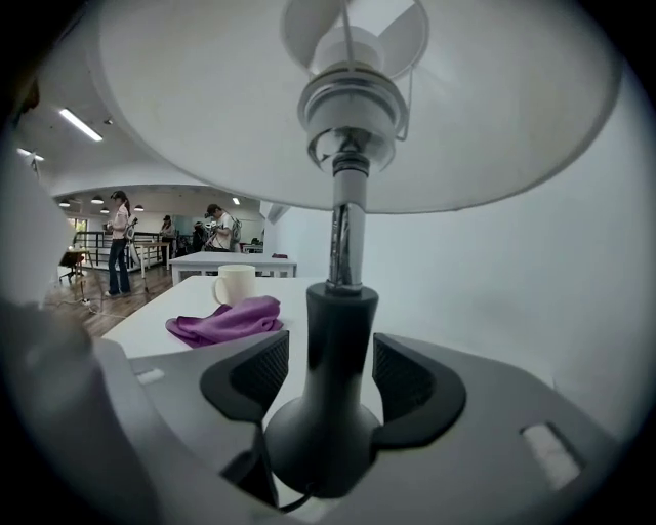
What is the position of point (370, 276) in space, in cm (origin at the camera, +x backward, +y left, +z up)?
(-43.4, -11.2, -4.9)

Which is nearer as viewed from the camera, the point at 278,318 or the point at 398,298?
the point at 278,318

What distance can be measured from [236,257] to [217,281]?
1170 millimetres

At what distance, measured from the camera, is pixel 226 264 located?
967mm

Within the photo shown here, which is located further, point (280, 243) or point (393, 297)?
point (280, 243)

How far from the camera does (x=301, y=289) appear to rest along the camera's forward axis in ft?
1.662

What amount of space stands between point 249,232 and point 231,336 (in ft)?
14.999

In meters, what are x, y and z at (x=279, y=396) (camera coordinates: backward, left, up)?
(-0.125, 0.054, -0.142)

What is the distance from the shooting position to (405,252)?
328 mm

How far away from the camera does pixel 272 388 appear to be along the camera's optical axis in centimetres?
6.9

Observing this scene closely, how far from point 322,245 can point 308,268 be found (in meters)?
0.261

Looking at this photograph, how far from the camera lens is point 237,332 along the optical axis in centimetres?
17.6

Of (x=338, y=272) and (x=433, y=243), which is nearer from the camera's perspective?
(x=338, y=272)

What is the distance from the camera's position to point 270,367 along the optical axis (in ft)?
0.226

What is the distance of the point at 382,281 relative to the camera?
0.389m

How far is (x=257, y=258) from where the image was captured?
129.8cm

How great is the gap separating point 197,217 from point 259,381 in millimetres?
5121

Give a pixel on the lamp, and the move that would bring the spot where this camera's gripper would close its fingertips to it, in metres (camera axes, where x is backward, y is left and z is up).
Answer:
[338, 339], offset (0.048, -0.010, 0.020)
